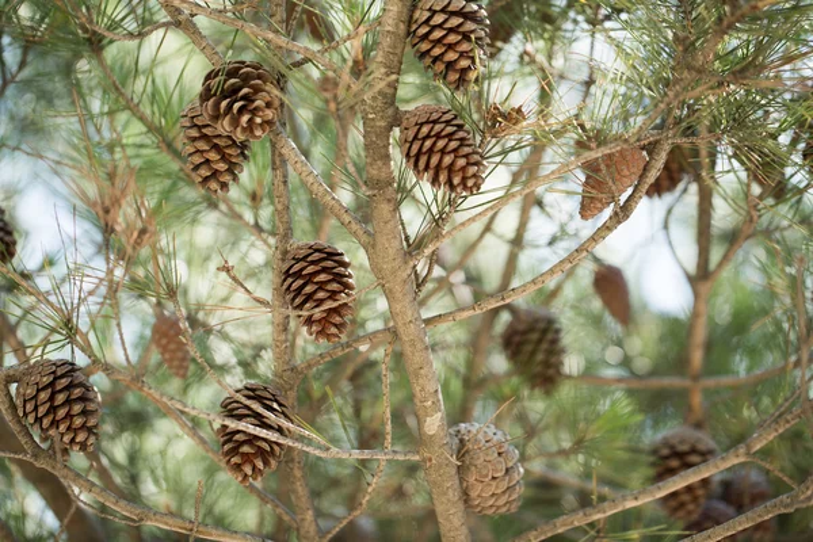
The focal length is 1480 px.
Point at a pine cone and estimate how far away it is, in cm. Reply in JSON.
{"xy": [248, 445], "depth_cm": 104.1}
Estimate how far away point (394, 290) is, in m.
1.04
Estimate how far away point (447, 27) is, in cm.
99.1
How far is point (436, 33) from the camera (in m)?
0.99
